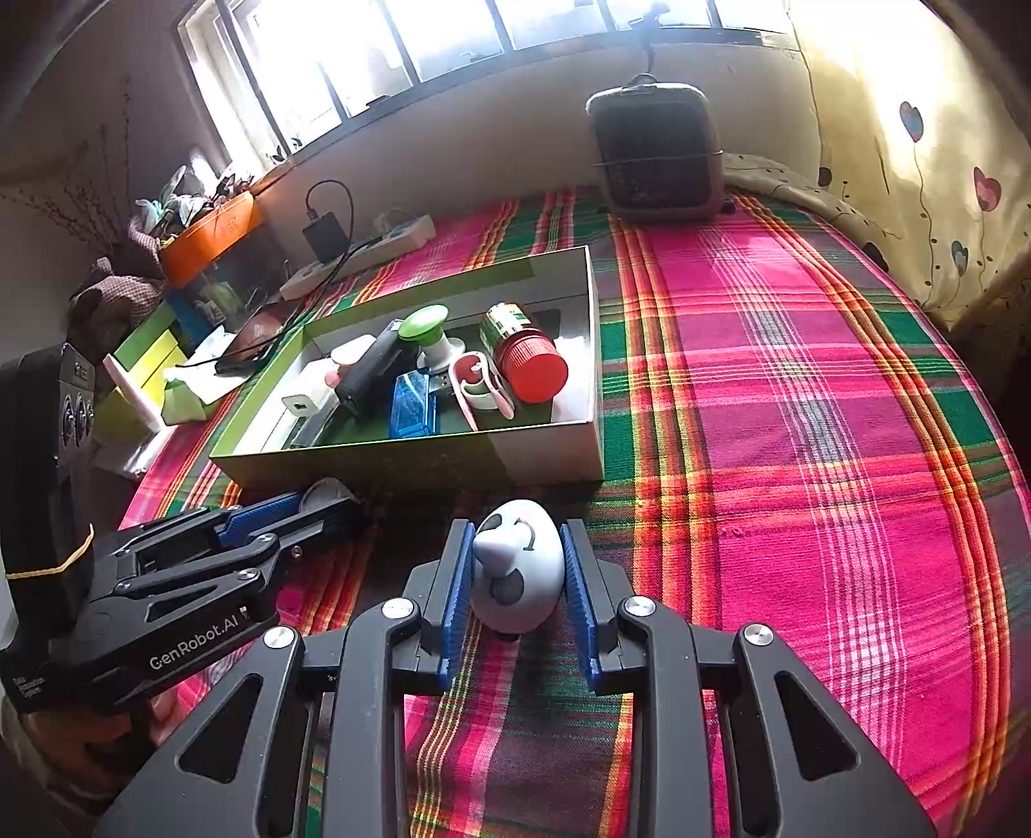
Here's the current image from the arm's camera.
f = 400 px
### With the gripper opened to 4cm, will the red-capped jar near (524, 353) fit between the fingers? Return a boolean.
True

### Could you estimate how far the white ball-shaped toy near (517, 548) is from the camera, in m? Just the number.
0.109

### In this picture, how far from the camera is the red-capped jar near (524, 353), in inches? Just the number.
7.0

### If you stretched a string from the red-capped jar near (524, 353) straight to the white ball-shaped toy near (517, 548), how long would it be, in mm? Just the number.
96

